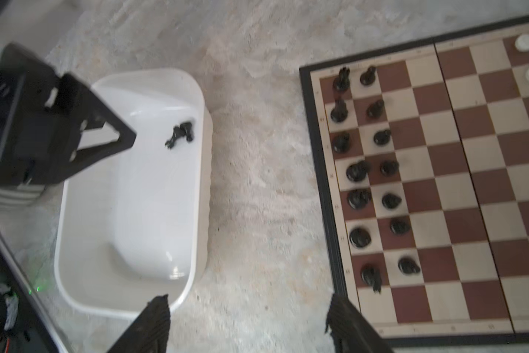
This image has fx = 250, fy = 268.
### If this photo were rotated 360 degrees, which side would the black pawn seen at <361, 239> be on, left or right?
Right

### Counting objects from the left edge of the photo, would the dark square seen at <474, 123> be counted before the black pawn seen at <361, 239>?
No

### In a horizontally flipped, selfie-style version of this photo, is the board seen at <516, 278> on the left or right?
Left

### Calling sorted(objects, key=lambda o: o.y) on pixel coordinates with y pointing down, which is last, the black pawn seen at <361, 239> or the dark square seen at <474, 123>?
The black pawn

